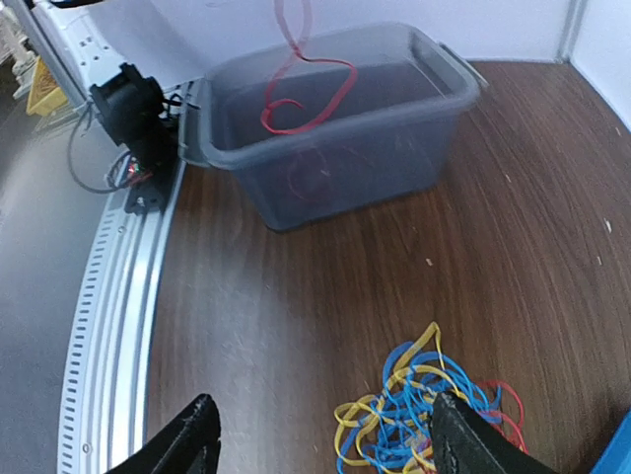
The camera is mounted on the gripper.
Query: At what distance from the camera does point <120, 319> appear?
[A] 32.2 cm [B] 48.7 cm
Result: [A]
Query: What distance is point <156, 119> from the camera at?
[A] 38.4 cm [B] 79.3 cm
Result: [A]
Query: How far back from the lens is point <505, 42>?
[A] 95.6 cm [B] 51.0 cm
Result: [B]
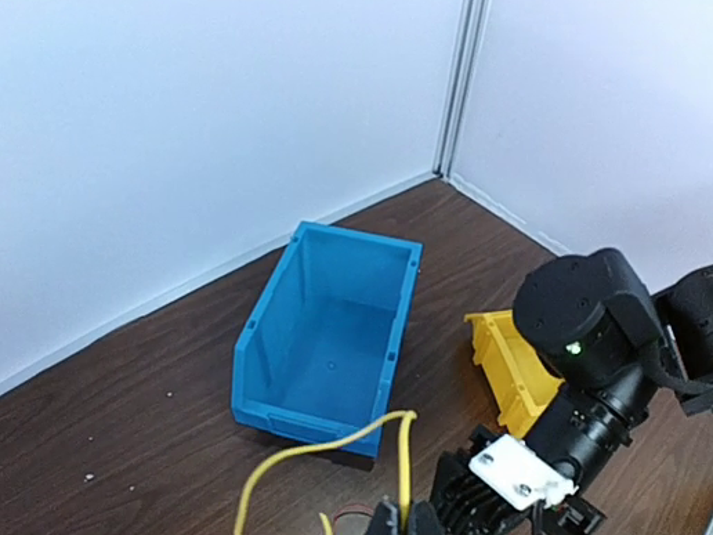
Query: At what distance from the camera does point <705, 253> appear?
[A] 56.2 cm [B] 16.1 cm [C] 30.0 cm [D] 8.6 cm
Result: [A]
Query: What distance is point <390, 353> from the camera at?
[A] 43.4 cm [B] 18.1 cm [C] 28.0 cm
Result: [A]
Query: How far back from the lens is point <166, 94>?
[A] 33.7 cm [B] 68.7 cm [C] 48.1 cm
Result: [C]
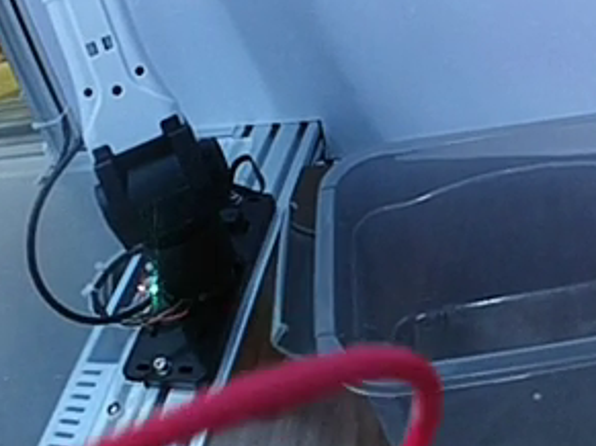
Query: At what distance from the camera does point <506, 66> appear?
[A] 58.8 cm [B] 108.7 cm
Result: [A]
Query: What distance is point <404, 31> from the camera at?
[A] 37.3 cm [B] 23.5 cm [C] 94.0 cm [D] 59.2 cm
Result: [D]
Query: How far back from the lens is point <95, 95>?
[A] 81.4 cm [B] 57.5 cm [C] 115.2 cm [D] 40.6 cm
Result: [D]
